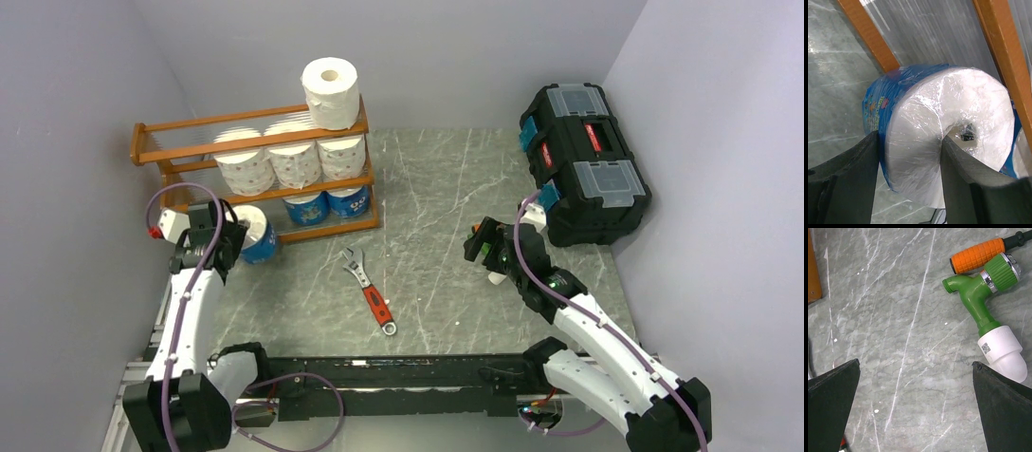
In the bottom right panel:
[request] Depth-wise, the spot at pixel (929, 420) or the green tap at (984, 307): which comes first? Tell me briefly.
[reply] Going with the green tap at (984, 307).
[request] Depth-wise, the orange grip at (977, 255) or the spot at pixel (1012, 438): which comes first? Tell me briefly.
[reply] Going with the spot at pixel (1012, 438).
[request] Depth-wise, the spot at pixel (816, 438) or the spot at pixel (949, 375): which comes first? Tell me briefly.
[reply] Going with the spot at pixel (816, 438).
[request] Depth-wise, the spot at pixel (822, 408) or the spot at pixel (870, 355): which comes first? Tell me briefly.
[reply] Going with the spot at pixel (822, 408).
